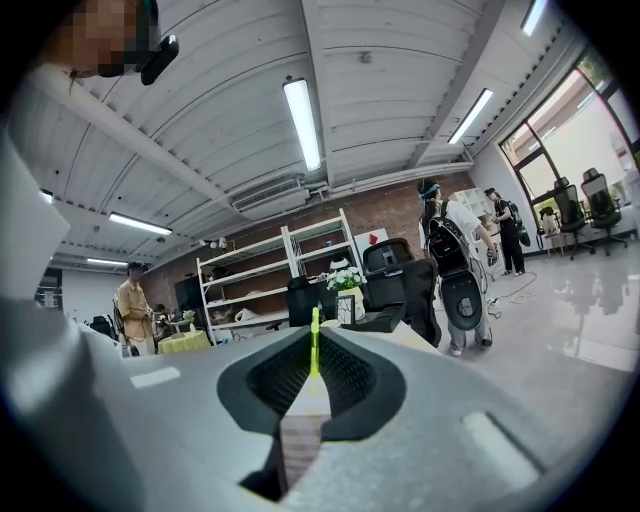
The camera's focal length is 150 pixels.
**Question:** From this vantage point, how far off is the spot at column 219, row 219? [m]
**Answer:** 3.054 meters

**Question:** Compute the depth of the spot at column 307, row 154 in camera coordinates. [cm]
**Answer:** 165.7 centimeters

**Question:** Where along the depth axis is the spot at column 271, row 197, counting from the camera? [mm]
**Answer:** 2485 millimeters

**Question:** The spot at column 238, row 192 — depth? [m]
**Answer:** 2.463 meters

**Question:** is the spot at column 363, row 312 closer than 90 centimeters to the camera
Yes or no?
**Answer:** yes

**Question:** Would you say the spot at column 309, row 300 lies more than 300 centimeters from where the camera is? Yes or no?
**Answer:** no

